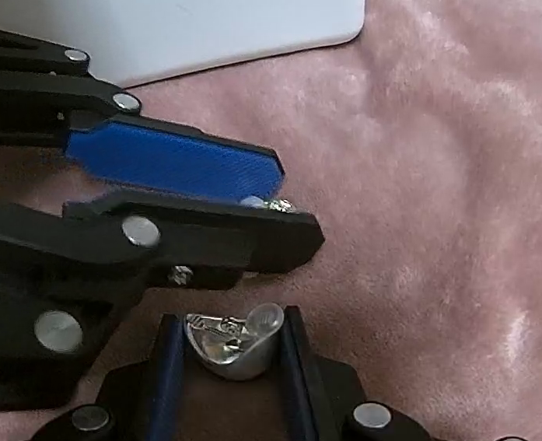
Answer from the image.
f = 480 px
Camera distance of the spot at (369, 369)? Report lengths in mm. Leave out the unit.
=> 109
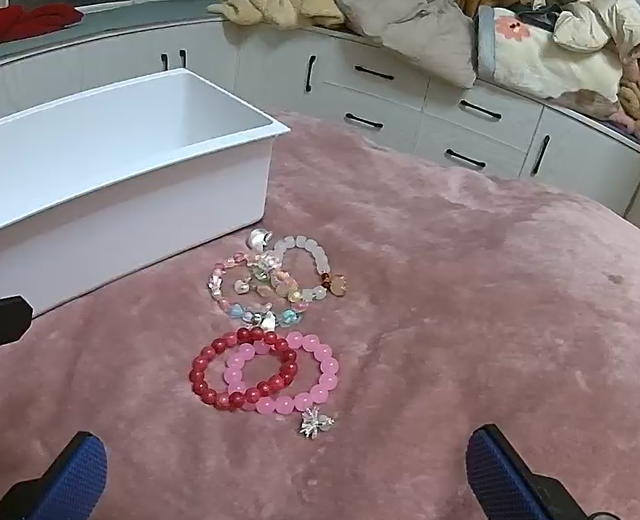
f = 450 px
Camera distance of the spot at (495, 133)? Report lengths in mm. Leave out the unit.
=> 1278
